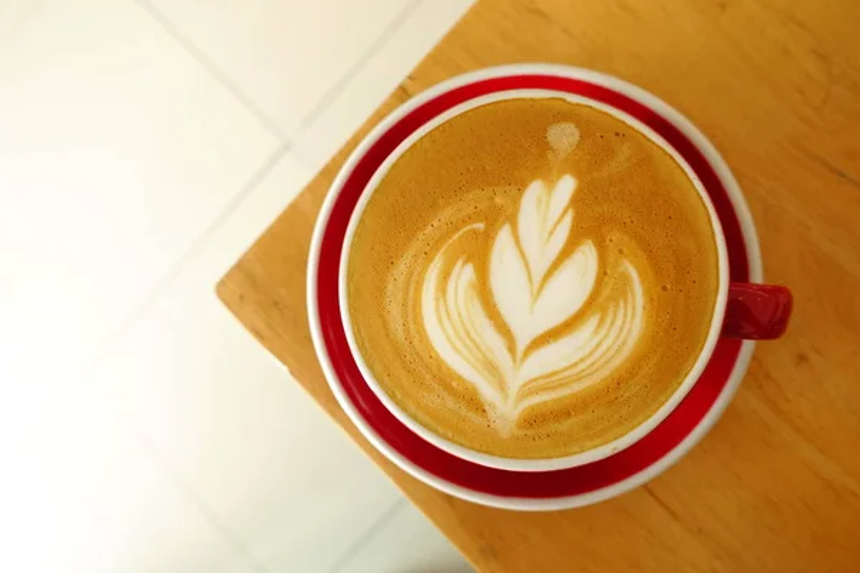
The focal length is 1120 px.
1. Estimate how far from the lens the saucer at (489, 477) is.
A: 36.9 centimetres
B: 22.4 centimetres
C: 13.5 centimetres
A
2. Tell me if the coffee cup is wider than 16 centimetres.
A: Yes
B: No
B
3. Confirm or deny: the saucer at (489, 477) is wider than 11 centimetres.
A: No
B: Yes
B
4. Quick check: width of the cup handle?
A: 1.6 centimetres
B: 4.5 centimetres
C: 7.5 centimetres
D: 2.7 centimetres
A
